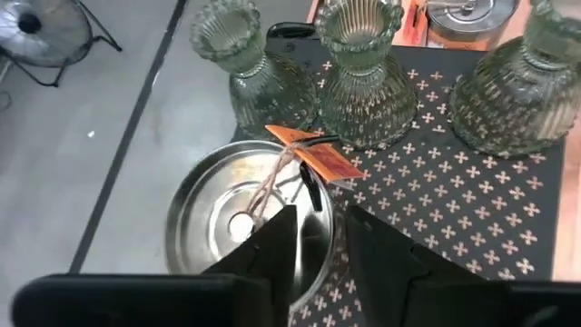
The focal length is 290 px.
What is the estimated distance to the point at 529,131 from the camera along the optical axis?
16.1 cm

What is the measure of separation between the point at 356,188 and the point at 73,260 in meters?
1.739

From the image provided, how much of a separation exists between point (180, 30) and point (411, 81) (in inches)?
71.26

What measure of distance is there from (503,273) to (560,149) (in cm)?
8.0

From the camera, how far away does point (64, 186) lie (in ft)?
5.232

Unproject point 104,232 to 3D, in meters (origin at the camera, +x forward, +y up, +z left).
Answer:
(1.435, -0.326, 0.928)

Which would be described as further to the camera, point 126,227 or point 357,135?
point 126,227

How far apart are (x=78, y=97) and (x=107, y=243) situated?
3.133 ft

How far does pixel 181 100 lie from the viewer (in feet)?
5.052

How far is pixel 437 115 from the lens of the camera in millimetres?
193

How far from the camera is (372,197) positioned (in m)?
0.191

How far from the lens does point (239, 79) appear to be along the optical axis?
0.189 meters

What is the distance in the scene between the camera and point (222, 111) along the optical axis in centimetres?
144.9

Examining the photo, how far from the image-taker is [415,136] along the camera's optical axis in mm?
193

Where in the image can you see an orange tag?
(318, 157)

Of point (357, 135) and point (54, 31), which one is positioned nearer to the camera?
point (357, 135)

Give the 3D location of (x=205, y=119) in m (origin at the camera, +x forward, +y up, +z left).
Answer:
(1.463, 0.236, 0.436)

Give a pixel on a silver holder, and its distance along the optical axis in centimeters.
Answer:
(219, 209), 12.4 centimeters

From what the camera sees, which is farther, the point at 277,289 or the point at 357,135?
the point at 357,135
